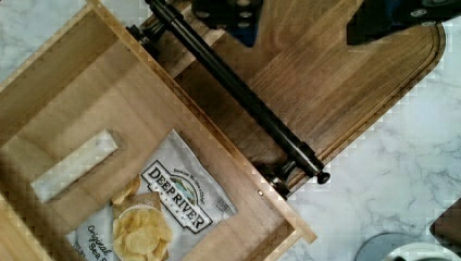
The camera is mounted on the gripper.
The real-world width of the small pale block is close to 1 in.
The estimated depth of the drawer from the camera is 18 in.
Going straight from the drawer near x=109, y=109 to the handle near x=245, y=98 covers 8 in.
